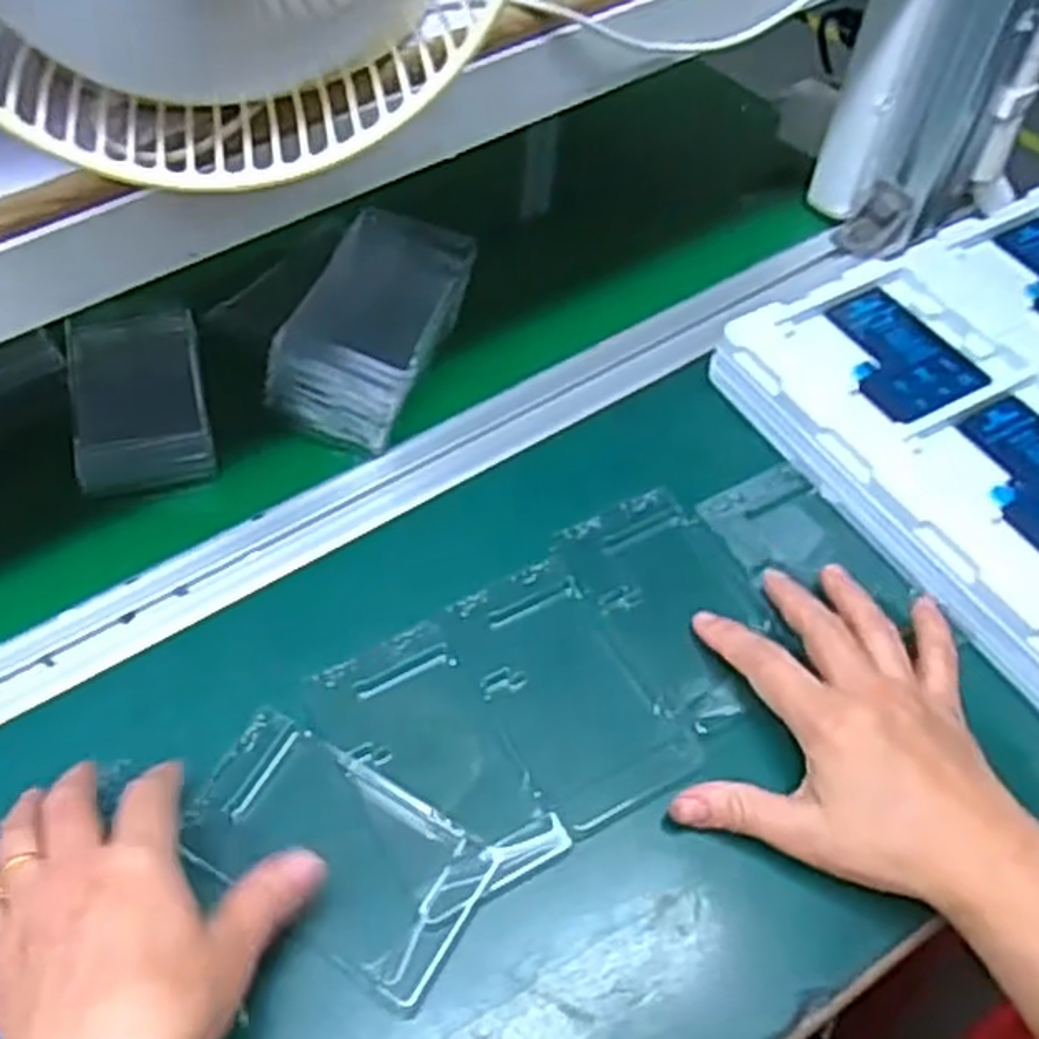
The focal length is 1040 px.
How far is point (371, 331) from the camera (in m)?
0.570
